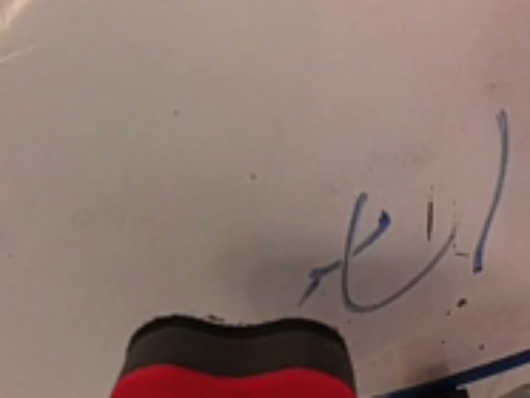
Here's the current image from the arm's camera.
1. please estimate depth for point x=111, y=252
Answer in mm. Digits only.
123
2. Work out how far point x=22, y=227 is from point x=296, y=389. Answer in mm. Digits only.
74
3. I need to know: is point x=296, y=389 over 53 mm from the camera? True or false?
True
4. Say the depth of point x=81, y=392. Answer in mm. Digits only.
148
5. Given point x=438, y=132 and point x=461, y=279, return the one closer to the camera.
point x=438, y=132
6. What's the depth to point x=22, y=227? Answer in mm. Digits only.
117
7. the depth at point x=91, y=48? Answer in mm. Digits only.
98
